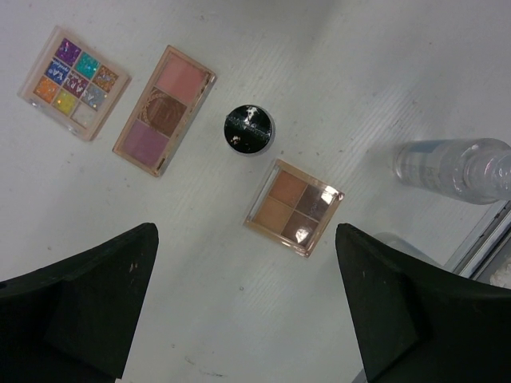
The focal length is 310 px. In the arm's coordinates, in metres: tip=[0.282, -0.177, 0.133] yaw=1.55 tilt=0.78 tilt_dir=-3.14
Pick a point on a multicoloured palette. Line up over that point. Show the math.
Multicoloured palette: pixel (73, 82)
Where the gripper would land: (255, 197)
Offset right in the picture ≈ -0.159 m
Offset up in the picture ≈ 0.104 m
Picture right, in the arm's axes = (cos(yaw), sin(yaw)) = (cos(1.55), sin(1.55)) = (0.021, 1.000)
Picture up, in the arm's axes = (-sin(yaw), cos(yaw)) = (-1.000, 0.021)
Move = offset right × picture right + offset up × picture up = -0.159 × (0.021, 1.000) + 0.104 × (-1.000, 0.021) = (-0.107, -0.157) m
Target = tip + move = (0.282, -0.177) + (-0.107, -0.157) = (0.175, -0.334) m
Length of the move = √((-0.107)² + (-0.157)²) = 0.190 m
Lined up to begin with (within 0.02 m)? 0.190 ≥ 0.02, so no
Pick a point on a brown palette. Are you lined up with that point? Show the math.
Brown palette: pixel (294, 207)
Where the gripper would land: (255, 197)
Offset right in the picture ≈ 0.034 m
Offset up in the picture ≈ -0.008 m
Picture right, in the arm's axes = (cos(yaw), sin(yaw)) = (cos(1.55), sin(1.55)) = (0.021, 1.000)
Picture up, in the arm's axes = (-sin(yaw), cos(yaw)) = (-1.000, 0.021)
Move = offset right × picture right + offset up × picture up = 0.034 × (0.021, 1.000) + (-0.008) × (-1.000, 0.021) = (0.009, 0.034) m
Target = tip + move = (0.282, -0.177) + (0.009, 0.034) = (0.291, -0.143) m
Length of the move = √(0.009² + 0.034²) = 0.035 m
Lined up (within 0.02 m)? 0.035 ≥ 0.02, so no
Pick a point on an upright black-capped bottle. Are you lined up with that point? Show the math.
Upright black-capped bottle: pixel (249, 128)
Where the gripper would land: (255, 197)
Offset right in the picture ≈ 0.000 m
Offset up in the picture ≈ 0.052 m
Picture right, in the arm's axes = (cos(yaw), sin(yaw)) = (cos(1.55), sin(1.55)) = (0.021, 1.000)
Picture up, in the arm's axes = (-sin(yaw), cos(yaw)) = (-1.000, 0.021)
Move = offset right × picture right + offset up × picture up = 0.000 × (0.021, 1.000) + 0.052 × (-1.000, 0.021) = (-0.052, 0.001) m
Target = tip + move = (0.282, -0.177) + (-0.052, 0.001) = (0.230, -0.176) m
Length of the move = √((-0.052)² + 0.001²) = 0.052 m
Lined up (within 0.02 m)? 0.052 ≥ 0.02, so no
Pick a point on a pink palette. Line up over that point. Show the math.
Pink palette: pixel (164, 110)
Where the gripper would land: (255, 197)
Offset right in the picture ≈ -0.078 m
Offset up in the picture ≈ 0.077 m
Picture right, in the arm's axes = (cos(yaw), sin(yaw)) = (cos(1.55), sin(1.55)) = (0.021, 1.000)
Picture up, in the arm's axes = (-sin(yaw), cos(yaw)) = (-1.000, 0.021)
Move = offset right × picture right + offset up × picture up = -0.078 × (0.021, 1.000) + 0.077 × (-1.000, 0.021) = (-0.079, -0.076) m
Target = tip + move = (0.282, -0.177) + (-0.079, -0.076) = (0.203, -0.253) m
Length of the move = √((-0.079)² + (-0.076)²) = 0.110 m
Lined up to begin with (within 0.02 m)? 0.110 ≥ 0.02, so no
